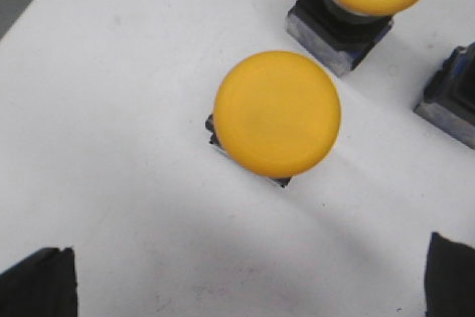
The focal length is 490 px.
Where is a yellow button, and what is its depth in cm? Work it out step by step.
Pixel: (277, 111)
Edges: (220, 85), (334, 142)
Size in pixels = sqrt((334 - 220)**2 + (142 - 85)**2) = 127 px
Physical size ~ 3.8 cm
Distance from the camera = focal length * physical size / size in pixels = 490 * 3.8 / 127 = 14.7 cm
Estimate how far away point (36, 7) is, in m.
0.221
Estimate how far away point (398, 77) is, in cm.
22.4
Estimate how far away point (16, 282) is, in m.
0.080
